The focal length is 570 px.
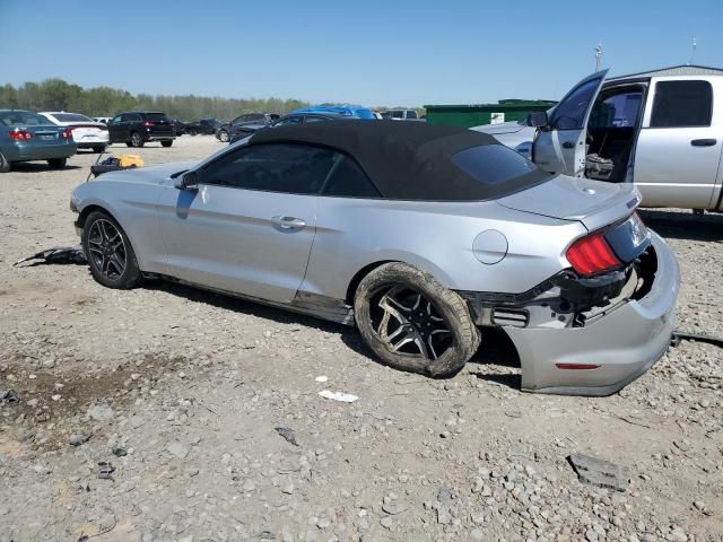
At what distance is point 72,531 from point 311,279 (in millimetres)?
1979

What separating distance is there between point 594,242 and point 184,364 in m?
2.57

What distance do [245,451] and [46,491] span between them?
0.87 m

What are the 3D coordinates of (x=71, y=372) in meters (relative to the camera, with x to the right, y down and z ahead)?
(-1.82, 0.64, 3.60)

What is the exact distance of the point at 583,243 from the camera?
117 inches

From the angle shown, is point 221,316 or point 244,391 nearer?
point 244,391

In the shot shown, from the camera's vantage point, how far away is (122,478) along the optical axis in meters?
2.61

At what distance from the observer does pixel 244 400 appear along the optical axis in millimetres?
3250

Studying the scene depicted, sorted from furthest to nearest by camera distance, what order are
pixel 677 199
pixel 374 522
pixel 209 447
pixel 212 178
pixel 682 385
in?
pixel 677 199, pixel 212 178, pixel 682 385, pixel 209 447, pixel 374 522

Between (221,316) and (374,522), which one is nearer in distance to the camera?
(374,522)

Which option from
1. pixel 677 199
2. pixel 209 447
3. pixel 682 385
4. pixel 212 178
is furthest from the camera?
pixel 677 199

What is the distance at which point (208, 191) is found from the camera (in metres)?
4.24

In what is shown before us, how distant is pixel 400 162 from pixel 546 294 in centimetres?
123

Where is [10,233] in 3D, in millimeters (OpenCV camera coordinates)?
(-4490, -484, 7336)

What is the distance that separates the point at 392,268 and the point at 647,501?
5.61 ft

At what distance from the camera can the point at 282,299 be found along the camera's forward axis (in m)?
3.96

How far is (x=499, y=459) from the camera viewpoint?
2.71 m

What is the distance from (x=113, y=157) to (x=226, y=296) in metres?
3.61

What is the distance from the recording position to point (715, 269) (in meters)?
5.75

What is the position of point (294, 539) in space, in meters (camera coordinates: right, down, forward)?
(-0.26, 1.05, 2.25)

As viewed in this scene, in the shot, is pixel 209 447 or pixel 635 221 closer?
pixel 209 447

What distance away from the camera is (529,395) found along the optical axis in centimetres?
325

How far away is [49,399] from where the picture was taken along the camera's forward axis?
330 cm
